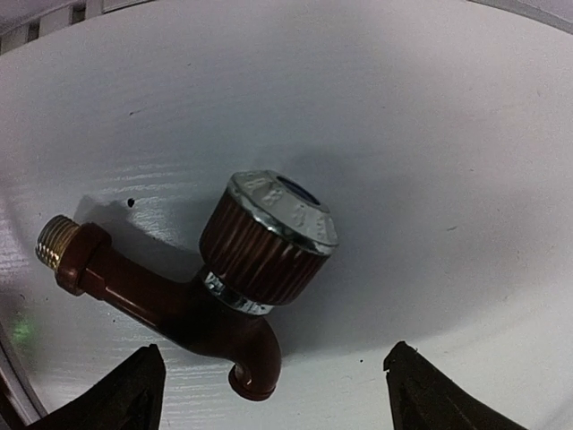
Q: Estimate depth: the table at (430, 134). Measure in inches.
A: The depth is 4.7 inches.
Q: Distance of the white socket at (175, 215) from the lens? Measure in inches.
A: No white socket in view, so I can't say.
